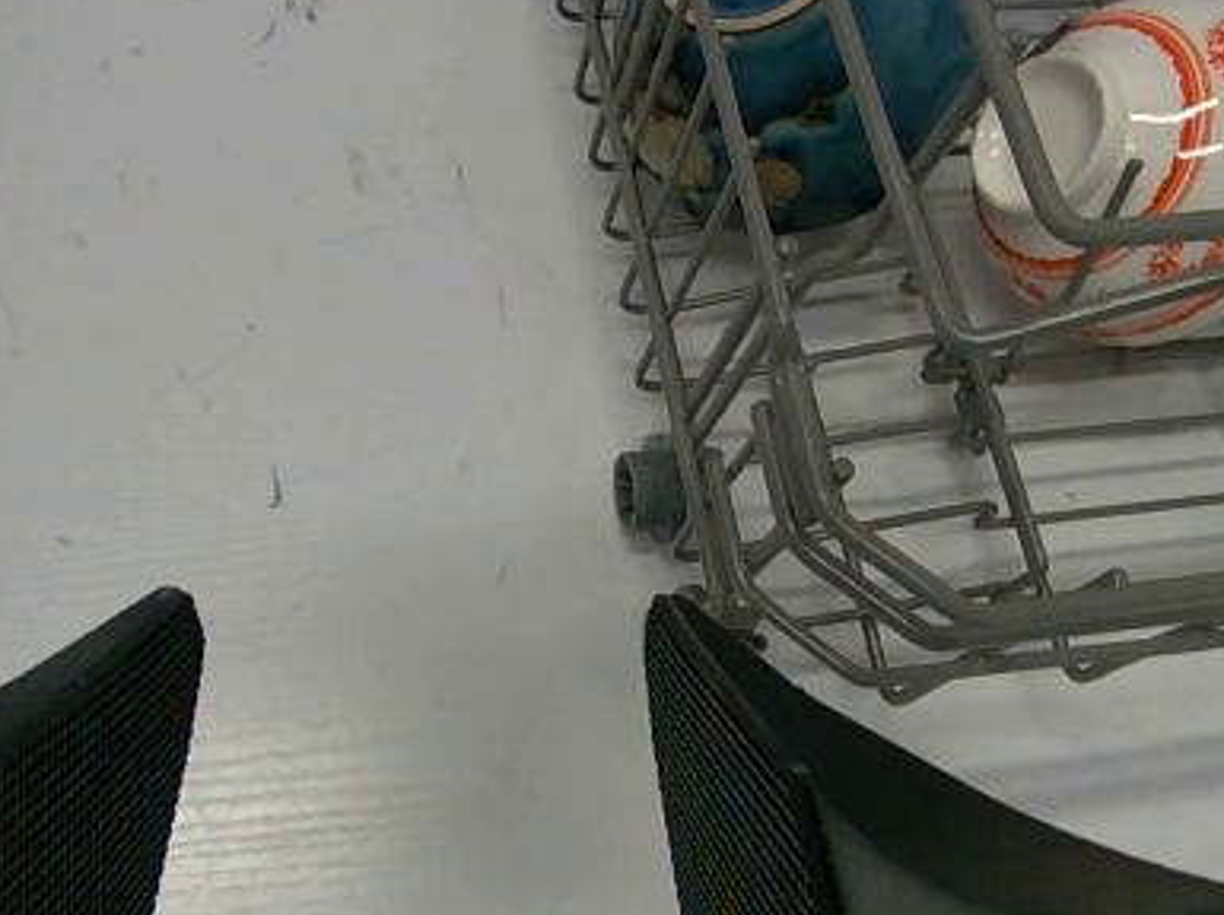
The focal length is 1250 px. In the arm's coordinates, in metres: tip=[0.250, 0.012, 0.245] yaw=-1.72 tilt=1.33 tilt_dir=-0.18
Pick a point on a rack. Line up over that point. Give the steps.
Rack: at (904, 478)
Going straight down, the gripper lands at: (375, 882)
Error right in the picture ≈ 0.176 m
Error up in the picture ≈ 0.136 m
Picture right, in the arm's axes = (cos(yaw), sin(yaw)) = (cos(-1.72), sin(-1.72)) = (-0.149, -0.989)
Picture up, in the arm's axes = (-sin(yaw), cos(yaw)) = (0.989, -0.149)
Move = error right × picture right + error up × picture up = 0.176 × (-0.149, -0.989) + 0.136 × (0.989, -0.149) = (0.108, -0.194) m
New position = tip + move = (0.250, 0.012) + (0.108, -0.194) = (0.358, -0.182) m
Distance to move = √(0.108² + (-0.194)²) = 0.222 m
Lined up to begin with (within 0.02 m)? 0.222 ≥ 0.02, so no
